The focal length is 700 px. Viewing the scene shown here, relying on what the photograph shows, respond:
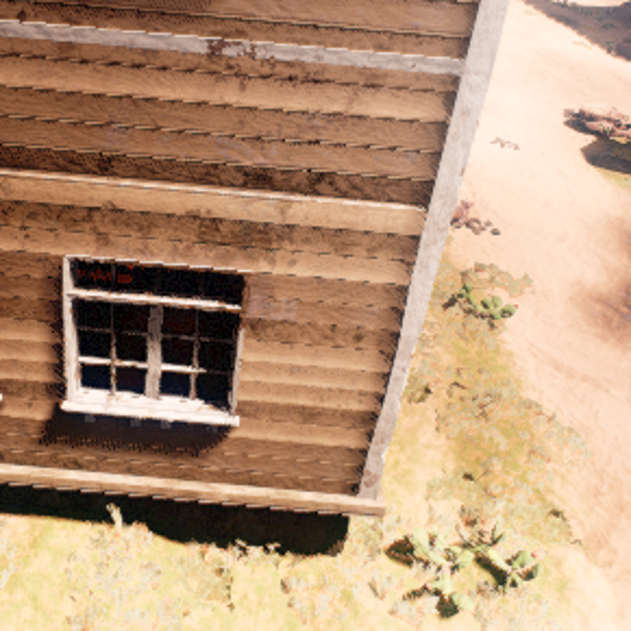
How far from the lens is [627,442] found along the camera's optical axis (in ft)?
31.3

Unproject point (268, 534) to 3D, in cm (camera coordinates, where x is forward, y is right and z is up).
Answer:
(714, -51, -204)

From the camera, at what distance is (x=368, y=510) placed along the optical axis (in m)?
6.72

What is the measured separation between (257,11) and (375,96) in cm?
95

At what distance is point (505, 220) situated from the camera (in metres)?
13.8

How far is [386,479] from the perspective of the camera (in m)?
8.35

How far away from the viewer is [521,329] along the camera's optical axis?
1107 centimetres

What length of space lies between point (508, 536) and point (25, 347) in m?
5.36

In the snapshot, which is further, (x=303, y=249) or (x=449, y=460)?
(x=449, y=460)

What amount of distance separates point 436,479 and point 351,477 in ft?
6.78

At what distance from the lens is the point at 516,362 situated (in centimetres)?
1042

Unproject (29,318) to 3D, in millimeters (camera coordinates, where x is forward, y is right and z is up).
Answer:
(5304, -2268, -22)

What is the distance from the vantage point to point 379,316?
5.53m

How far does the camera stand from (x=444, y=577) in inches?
286

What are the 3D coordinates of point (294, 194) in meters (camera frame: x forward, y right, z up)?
(4.84, -0.16, 0.86)

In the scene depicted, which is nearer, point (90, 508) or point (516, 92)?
point (90, 508)

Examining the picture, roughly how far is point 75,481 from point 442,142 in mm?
4313

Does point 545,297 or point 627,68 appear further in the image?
point 627,68

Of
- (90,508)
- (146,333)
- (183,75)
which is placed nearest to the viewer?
(183,75)

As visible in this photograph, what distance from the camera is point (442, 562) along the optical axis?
7.38m

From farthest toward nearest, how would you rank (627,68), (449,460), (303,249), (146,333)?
(627,68)
(449,460)
(146,333)
(303,249)

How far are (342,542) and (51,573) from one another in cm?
275

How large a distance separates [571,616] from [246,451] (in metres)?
3.51
